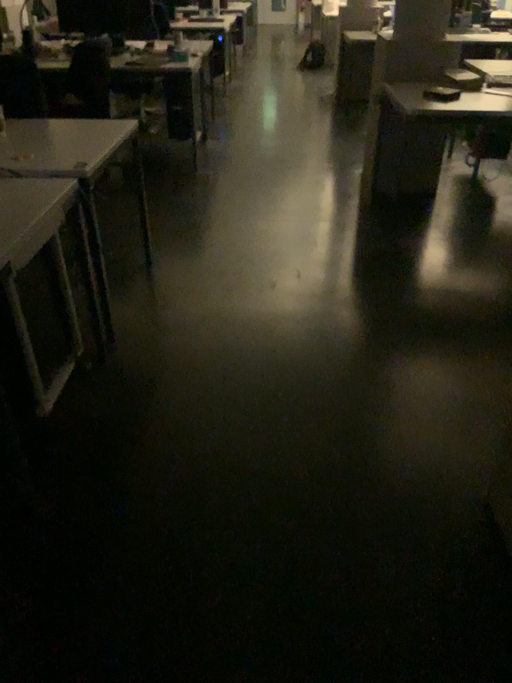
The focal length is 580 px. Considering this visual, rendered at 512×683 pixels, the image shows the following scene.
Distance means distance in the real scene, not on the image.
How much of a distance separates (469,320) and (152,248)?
1.70 meters

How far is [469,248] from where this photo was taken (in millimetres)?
3242

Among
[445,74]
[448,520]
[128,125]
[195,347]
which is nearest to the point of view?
[448,520]

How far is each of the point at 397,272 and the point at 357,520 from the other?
1634 millimetres

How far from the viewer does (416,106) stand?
3.04m

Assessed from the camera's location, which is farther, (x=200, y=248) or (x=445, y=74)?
(x=445, y=74)

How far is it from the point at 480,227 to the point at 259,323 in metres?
1.74

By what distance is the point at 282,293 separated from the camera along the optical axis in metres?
2.80

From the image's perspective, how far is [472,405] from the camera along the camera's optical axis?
2.09 meters

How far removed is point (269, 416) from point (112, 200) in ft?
7.93

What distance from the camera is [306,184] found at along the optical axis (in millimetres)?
4133

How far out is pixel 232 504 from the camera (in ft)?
5.60

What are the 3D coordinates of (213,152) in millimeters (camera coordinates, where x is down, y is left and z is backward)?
(-1509, 345, -4773)

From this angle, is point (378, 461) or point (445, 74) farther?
point (445, 74)

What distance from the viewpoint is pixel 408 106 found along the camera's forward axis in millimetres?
3084

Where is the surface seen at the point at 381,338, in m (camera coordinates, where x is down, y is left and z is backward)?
(0.02, -0.54, -2.47)

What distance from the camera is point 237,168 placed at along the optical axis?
4.43m

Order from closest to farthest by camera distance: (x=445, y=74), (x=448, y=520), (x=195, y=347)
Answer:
(x=448, y=520), (x=195, y=347), (x=445, y=74)

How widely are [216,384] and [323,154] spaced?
313 cm

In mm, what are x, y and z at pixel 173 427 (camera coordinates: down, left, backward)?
(322, 283, -1996)

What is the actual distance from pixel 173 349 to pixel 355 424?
821 mm

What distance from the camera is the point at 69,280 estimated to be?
1936 mm

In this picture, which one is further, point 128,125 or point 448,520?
point 128,125
